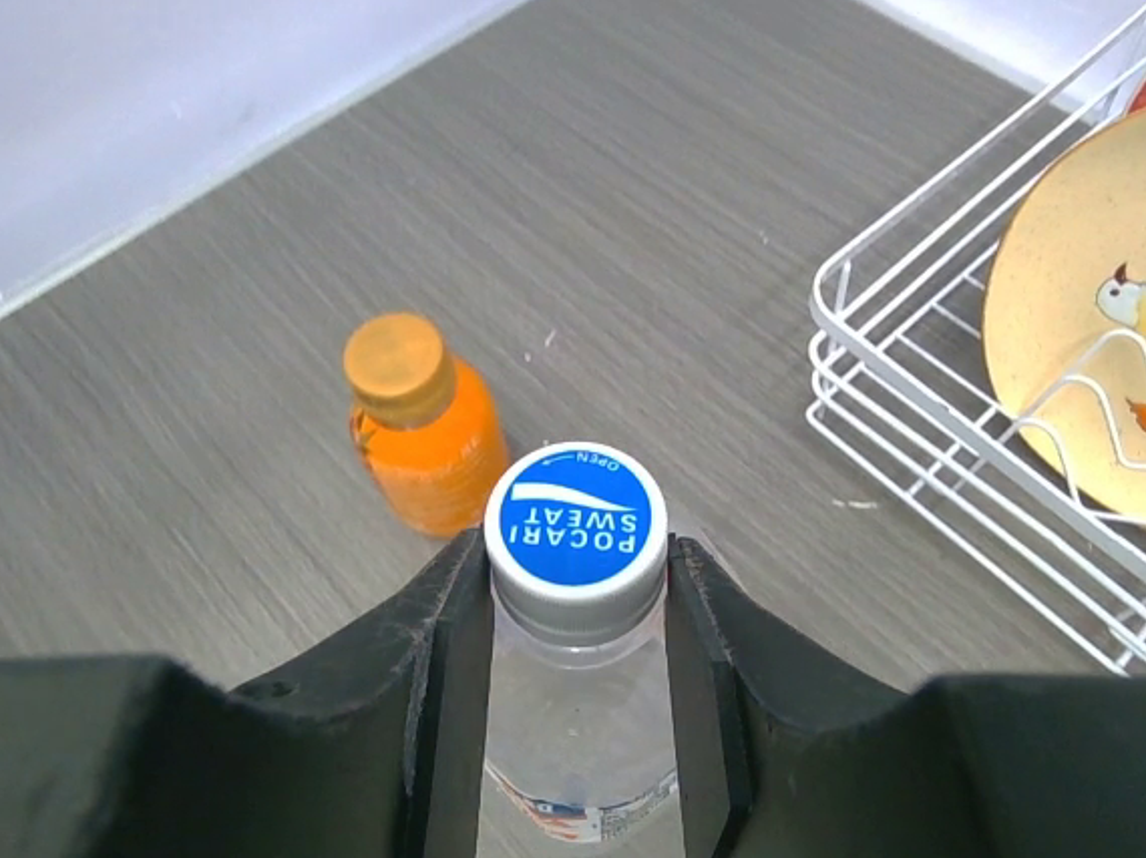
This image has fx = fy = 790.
**If the arm picks up the orange cap at pixel (401,372) and sets it down on the blue-topped cap at pixel (576,523), is its sideways motion in the image rightward? Format: JSON**
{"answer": "yes"}

**If someone meant to list the orange cap at pixel (401,372) and the blue-topped cap at pixel (576,523) from right to left but mistakenly went left to right, which would they name first, the blue-topped cap at pixel (576,523) or the orange cap at pixel (401,372)? Format: JSON**
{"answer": "the orange cap"}

**If paint floods the photo upward from the bottom, does the blue-topped cap at pixel (576,523) stay clear of it longer than the orange cap at pixel (401,372)? Format: JSON**
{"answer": "no"}

**If the two objects were slid sideways until they lined up along the camera's line of sight, which would be blocked from view, the orange bottle at pixel (423,422) or the blue-topped cap at pixel (576,523)? Format: JSON**
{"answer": "the orange bottle"}

